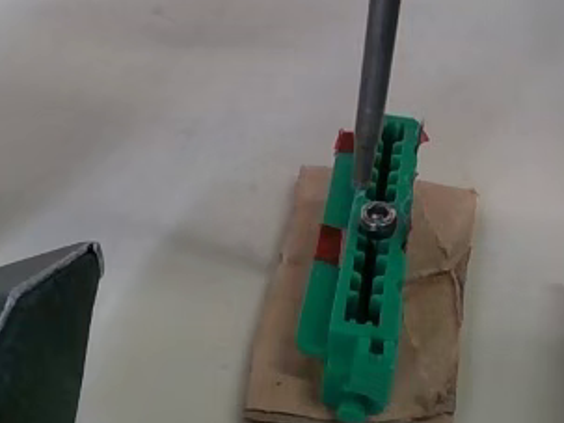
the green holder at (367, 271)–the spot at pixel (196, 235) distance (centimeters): 3.4
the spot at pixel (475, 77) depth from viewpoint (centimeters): 14.4
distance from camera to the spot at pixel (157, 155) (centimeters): 12.8
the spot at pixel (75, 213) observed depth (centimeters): 11.9
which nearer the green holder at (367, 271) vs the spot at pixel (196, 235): green holder at (367, 271)
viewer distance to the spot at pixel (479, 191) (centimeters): 12.1
